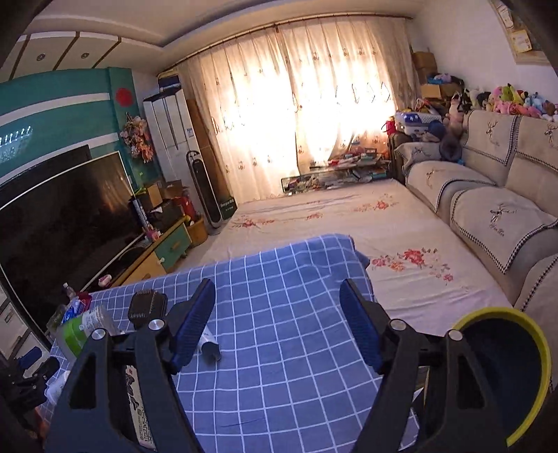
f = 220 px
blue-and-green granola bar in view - False.
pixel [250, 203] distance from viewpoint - 250cm.
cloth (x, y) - [279, 348]
